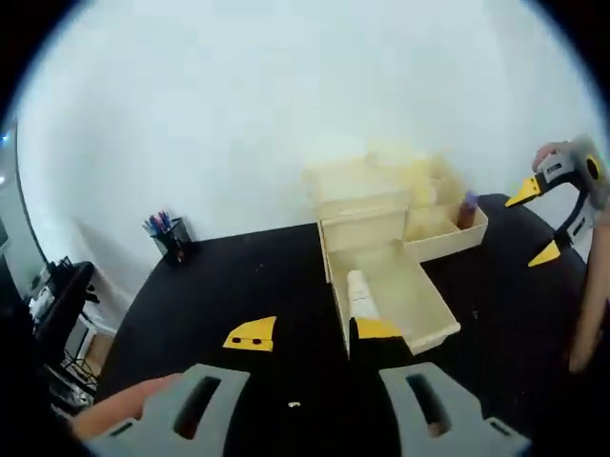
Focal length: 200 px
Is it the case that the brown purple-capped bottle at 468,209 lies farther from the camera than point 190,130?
no

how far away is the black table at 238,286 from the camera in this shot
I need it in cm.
34.6 centimeters

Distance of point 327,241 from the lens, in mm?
286 millimeters

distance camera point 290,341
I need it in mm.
241 millimeters

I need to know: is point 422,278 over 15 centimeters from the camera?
yes

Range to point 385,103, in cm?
36.1 centimeters

